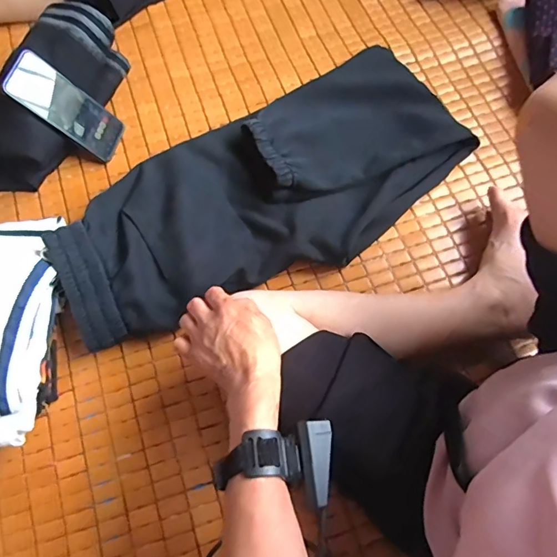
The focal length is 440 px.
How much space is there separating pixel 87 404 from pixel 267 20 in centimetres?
73.1

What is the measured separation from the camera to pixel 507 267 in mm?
580

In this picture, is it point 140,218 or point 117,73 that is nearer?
point 140,218

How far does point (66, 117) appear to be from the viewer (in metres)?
0.641

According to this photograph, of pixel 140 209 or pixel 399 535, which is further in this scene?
pixel 140 209

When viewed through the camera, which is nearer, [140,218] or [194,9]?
[140,218]

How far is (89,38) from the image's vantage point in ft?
2.144

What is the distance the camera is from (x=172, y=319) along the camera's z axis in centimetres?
57.2

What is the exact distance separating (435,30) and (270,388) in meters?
0.758

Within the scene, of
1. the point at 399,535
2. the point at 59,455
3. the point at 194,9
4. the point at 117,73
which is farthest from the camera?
the point at 194,9

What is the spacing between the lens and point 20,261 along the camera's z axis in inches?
21.78

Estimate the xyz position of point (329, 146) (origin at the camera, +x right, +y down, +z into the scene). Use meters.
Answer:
(0.077, -0.201, 0.678)

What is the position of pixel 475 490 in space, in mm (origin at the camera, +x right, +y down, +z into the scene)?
(134, 143, 301)

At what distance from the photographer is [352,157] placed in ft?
2.225

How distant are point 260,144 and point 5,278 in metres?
0.373

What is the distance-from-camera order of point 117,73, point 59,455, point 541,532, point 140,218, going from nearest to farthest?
point 541,532
point 59,455
point 140,218
point 117,73

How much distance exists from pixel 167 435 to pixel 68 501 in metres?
0.132

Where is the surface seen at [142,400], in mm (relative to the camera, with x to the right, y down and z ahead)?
(-173, 155, 563)

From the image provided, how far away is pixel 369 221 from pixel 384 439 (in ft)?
1.011

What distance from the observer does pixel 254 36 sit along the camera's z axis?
2.671 feet

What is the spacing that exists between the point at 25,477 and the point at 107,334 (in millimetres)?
193

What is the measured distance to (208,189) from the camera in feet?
2.120

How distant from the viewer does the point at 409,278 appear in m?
0.630
